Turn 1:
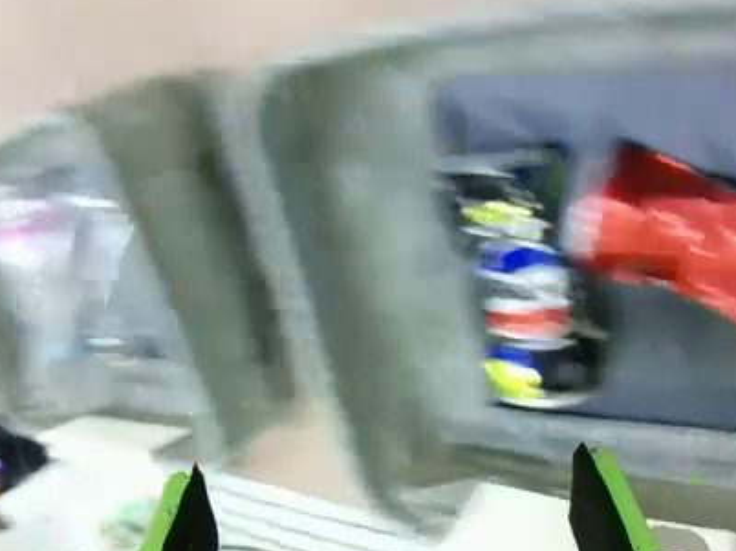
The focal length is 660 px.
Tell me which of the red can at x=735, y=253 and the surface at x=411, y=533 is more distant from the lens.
surface at x=411, y=533
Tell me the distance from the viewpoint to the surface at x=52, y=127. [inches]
12.5
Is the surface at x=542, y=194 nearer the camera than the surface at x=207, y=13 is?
Yes.
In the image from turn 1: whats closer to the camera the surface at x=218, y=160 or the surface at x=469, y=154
surface at x=469, y=154
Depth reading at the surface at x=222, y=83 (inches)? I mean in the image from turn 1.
14.8
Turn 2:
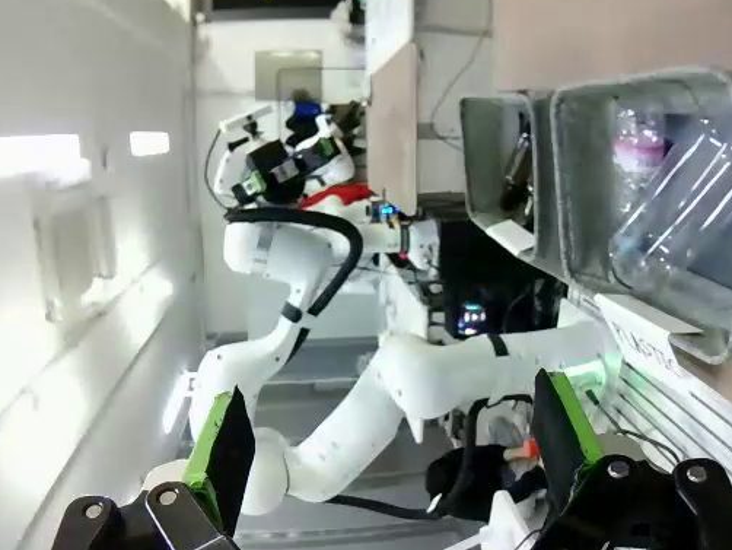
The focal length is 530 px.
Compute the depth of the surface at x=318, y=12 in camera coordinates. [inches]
202.5
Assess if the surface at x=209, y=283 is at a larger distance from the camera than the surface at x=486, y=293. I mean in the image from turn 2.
Yes.
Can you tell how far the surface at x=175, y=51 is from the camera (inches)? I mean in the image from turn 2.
183.8
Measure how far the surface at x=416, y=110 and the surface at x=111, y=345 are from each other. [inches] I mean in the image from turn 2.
96.2
